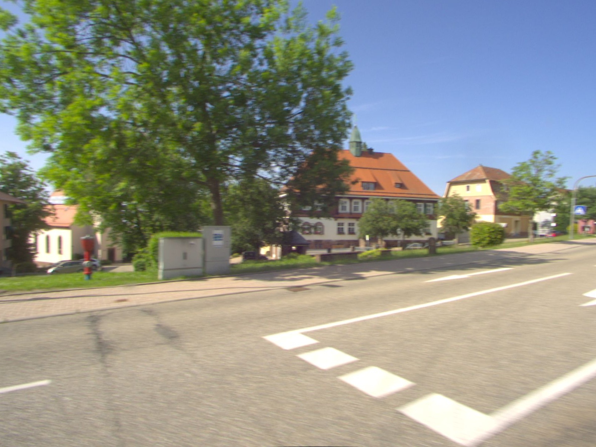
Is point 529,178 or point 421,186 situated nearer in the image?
point 529,178

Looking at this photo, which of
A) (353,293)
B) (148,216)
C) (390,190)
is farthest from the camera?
(390,190)

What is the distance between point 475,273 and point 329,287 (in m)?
5.07

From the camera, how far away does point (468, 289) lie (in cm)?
832

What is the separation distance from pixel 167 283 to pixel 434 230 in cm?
6211

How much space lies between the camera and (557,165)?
2500 cm

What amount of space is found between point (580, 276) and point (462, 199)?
2141 inches

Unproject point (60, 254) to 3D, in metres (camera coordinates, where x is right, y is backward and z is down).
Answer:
(-49.84, -79.10, 6.25)

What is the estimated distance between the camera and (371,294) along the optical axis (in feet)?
25.6

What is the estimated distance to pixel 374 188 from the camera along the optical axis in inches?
2483

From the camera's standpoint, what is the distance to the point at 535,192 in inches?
983

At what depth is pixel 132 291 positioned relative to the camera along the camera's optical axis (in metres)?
8.39

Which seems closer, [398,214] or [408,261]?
[408,261]

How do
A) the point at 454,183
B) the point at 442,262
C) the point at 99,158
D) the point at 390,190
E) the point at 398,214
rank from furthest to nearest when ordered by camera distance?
the point at 454,183
the point at 390,190
the point at 398,214
the point at 442,262
the point at 99,158

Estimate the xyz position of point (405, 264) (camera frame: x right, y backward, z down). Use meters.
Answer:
(3.98, -13.27, 1.45)

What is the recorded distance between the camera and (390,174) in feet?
217

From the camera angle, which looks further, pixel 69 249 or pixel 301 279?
pixel 69 249

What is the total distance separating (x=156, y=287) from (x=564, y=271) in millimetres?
11989

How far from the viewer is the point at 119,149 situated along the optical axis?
10.3 m

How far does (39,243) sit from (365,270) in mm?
91717

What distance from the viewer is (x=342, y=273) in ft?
36.3

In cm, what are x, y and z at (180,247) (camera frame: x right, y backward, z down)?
(-329, -1047, 67)

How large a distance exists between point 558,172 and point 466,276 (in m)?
20.9
